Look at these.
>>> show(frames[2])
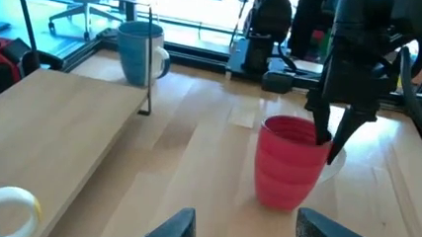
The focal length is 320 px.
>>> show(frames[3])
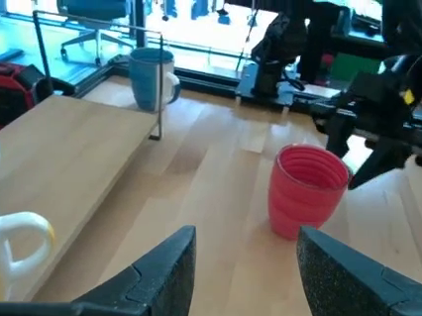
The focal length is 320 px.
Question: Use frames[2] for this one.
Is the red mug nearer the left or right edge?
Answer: right

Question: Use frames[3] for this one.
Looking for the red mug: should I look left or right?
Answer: right

